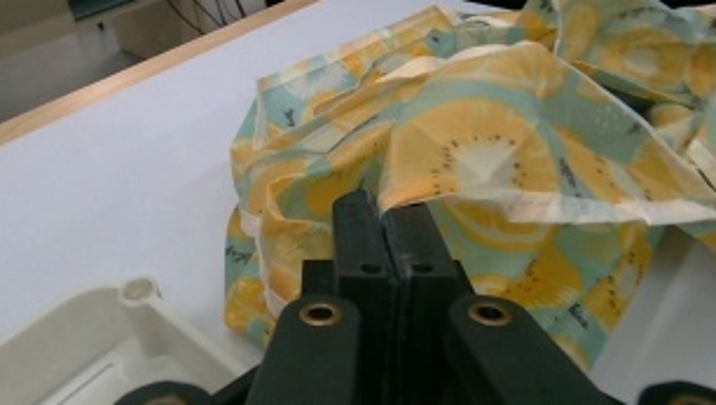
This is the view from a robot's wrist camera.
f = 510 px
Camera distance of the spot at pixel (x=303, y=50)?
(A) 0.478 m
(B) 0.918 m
(A) 0.478 m
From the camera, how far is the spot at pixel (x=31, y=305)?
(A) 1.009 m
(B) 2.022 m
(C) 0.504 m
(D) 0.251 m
(D) 0.251 m
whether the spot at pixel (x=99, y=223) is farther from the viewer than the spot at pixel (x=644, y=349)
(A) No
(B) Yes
(B) Yes
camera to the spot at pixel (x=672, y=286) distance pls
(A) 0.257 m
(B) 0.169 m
(A) 0.257 m
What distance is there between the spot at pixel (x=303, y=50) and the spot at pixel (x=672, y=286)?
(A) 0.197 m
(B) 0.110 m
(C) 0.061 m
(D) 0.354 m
(D) 0.354 m
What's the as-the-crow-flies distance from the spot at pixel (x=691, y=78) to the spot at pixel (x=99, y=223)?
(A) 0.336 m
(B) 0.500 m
(A) 0.336 m
